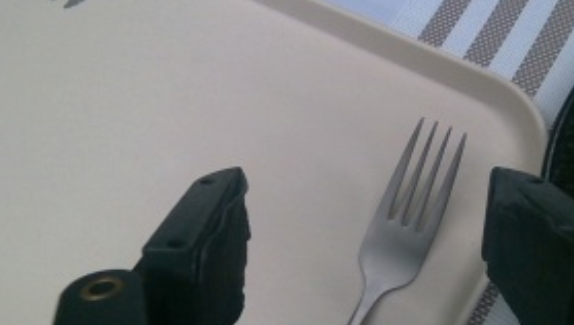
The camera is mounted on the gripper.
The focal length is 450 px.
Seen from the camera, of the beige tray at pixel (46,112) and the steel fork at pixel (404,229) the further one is the beige tray.
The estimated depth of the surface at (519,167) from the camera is 0.165 metres.
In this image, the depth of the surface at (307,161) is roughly 0.190 metres.
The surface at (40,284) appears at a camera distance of 0.200 metres.
